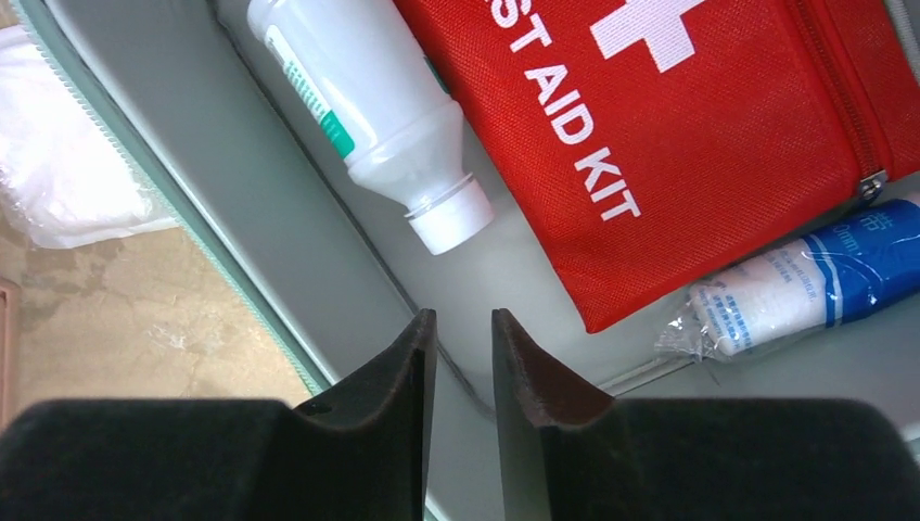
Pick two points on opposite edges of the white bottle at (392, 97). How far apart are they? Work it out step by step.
Real size ~ 4.0 cm
Edges: (330, 140), (432, 70)
Size in pixels = sqrt((432 - 330)**2 + (140 - 70)**2) = 124 px
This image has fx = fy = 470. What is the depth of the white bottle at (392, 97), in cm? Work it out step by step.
Depth = focal length * real size / size in pixels = 470 * 4.0 / 124 = 15.2 cm
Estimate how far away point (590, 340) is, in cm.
20.8
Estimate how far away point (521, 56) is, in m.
0.155
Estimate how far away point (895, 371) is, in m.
0.146
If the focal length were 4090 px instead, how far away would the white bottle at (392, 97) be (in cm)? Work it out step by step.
Depth = focal length * real size / size in pixels = 4090 * 4.0 / 124 = 131.9 cm
